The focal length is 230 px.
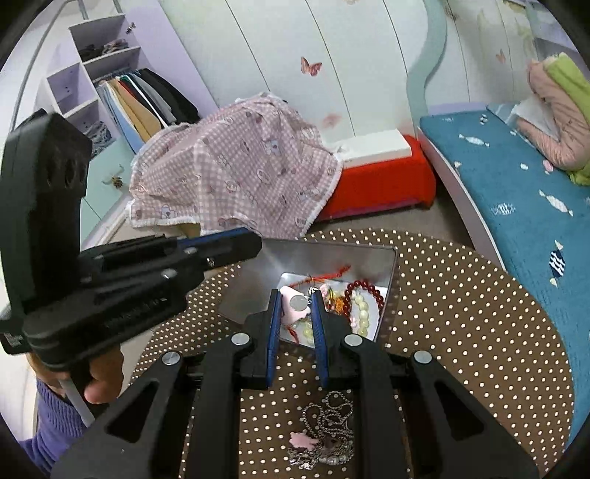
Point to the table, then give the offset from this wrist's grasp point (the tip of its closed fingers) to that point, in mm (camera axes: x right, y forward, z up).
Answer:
(461, 332), offset (148, 22, -46)

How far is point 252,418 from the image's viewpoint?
0.17 m

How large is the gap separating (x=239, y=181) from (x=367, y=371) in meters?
0.80

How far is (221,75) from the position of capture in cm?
104.7

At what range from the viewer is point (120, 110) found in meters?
0.71

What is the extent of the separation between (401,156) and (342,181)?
334 millimetres

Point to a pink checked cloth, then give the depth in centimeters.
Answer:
(236, 173), 76.8 centimeters

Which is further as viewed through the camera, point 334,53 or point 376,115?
point 376,115

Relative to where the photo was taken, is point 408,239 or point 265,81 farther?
point 265,81

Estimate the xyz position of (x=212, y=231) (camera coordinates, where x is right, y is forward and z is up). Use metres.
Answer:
(-0.282, 0.744, 0.030)

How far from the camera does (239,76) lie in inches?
41.49

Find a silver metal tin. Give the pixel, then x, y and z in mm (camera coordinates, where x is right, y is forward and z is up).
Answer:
(393, 265), at (73, 157, -19)

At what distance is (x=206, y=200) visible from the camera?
2.305 ft

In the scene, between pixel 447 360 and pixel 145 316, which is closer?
pixel 145 316

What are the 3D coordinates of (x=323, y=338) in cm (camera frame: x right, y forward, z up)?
(1.1, 8.3, -3.9)

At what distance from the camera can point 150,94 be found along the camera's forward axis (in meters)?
0.86

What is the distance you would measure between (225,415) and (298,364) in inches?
6.76

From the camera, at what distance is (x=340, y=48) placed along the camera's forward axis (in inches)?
34.40

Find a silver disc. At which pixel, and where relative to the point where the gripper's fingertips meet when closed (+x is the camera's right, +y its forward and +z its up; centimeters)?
(297, 304), offset (0.0, -0.8, 0.1)

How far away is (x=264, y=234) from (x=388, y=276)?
26.01 inches

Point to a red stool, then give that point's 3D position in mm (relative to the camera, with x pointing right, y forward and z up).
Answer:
[380,184], at (438, 1084, 284)

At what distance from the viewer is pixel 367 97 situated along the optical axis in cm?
106.5

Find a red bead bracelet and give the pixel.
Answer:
[365, 286]
